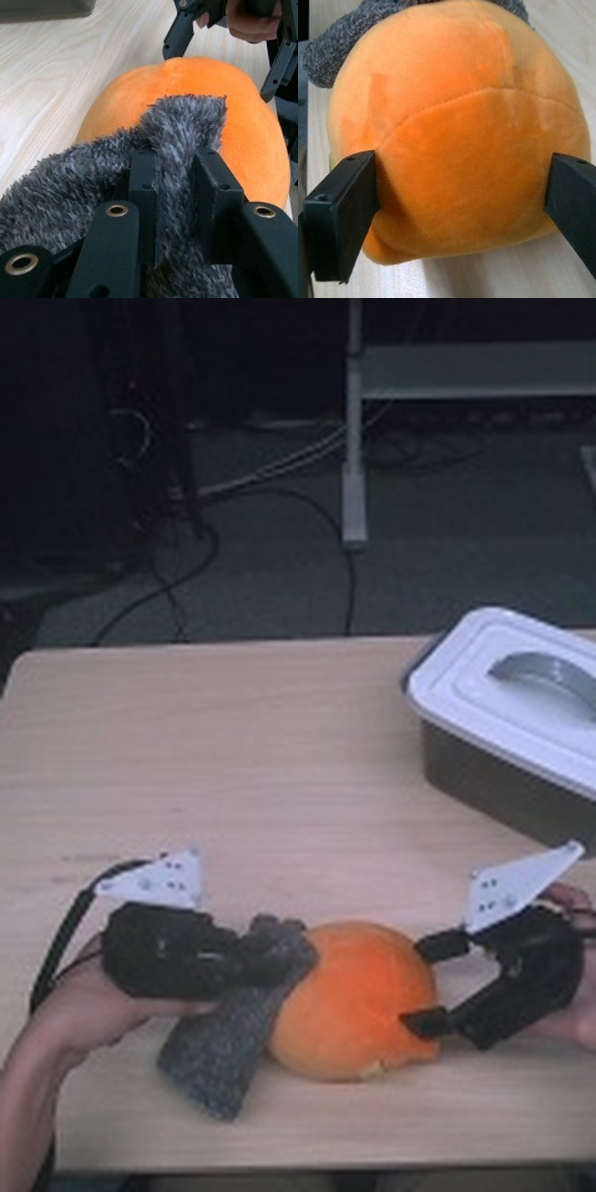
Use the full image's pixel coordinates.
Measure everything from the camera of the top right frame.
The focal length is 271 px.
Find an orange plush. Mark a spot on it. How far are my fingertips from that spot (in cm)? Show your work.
Where the fingertips would meet: pixel (457, 164), depth ≈ 11.2 cm
Orange plush: pixel (458, 124), depth ≈ 8.4 cm
Forward = object depth − fingertip depth = 8.4 − 11.2 = -2.8 cm
Right of the fingertips ≈ -0.2 cm
Down from the fingertips ≈ -1.4 cm
Total distance = √(forward² + right² + down²) = √((-2.8)² + (-0.2)² + (-1.4)²) = 3.1 cm
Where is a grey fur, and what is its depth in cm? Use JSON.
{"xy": [352, 31], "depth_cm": 16.0}
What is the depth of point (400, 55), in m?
0.089
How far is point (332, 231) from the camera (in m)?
0.063
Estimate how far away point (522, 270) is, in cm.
14.6
